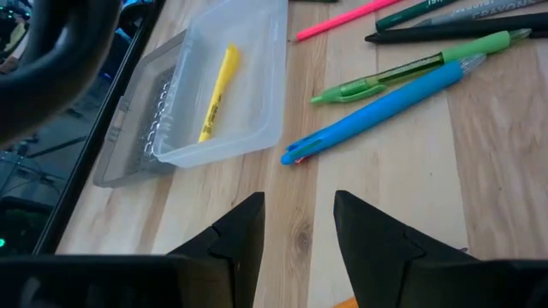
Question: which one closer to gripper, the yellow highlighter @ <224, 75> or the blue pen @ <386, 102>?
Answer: The blue pen, it's closer.

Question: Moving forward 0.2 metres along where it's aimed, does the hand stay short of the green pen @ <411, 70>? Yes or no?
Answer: no

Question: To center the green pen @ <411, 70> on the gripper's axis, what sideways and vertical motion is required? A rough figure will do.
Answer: It needs 0.08 metres right and 0.05 metres up.

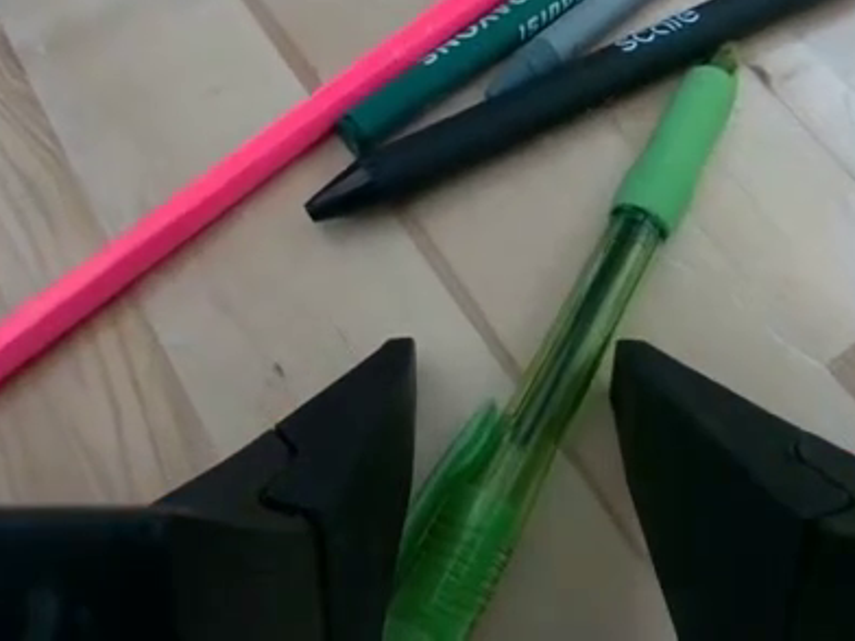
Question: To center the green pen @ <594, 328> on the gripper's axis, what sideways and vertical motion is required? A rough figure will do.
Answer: It needs 0.01 metres right and 0.01 metres up.

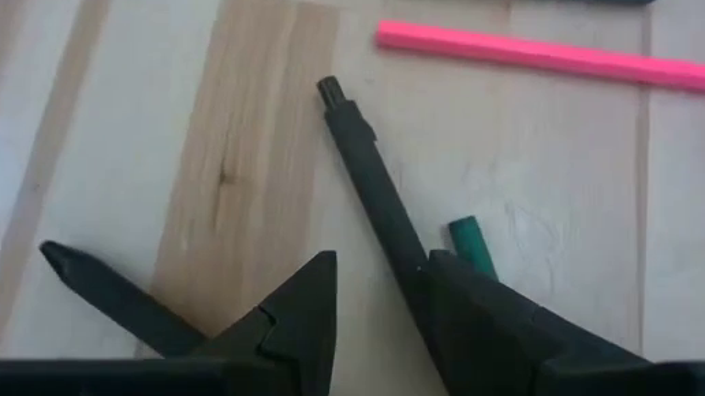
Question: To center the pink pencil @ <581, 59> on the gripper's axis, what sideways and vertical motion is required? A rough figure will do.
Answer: It needs 0.06 metres right and 0.05 metres up.

